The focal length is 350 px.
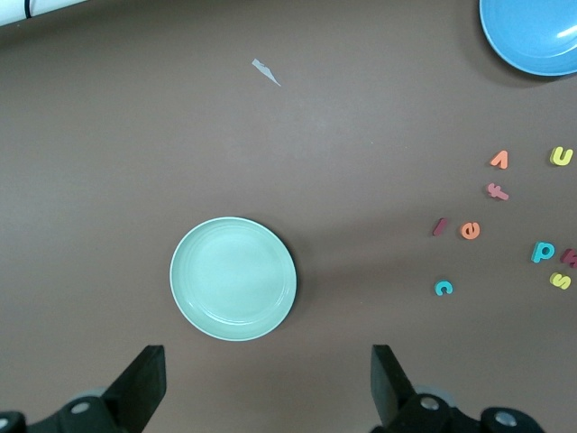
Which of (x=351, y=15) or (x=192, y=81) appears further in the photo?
(x=192, y=81)

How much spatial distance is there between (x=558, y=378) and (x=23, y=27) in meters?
0.983

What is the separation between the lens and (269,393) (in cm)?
58.4

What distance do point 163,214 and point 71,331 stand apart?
0.274 metres

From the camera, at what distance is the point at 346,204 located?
0.527 m

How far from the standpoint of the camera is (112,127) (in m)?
0.543

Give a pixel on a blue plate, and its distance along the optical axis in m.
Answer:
(533, 34), 0.467 m

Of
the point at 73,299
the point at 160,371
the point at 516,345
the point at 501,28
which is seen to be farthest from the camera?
the point at 73,299

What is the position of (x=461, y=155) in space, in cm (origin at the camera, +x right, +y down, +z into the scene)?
(24.5, -9.4, 50.1)

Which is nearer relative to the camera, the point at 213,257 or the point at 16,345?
the point at 213,257

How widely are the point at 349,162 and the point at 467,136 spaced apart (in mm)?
171

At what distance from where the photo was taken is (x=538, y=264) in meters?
0.513

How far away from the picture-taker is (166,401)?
60.5 cm

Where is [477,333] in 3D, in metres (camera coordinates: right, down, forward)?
(0.288, 0.175, 0.536)

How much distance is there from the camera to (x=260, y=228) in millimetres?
524

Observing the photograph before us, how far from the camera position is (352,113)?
0.507 m

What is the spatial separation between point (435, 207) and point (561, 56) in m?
0.255

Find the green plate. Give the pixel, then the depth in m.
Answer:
[233, 278], 0.554 m

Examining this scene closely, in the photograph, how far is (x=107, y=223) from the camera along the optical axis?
56.7cm
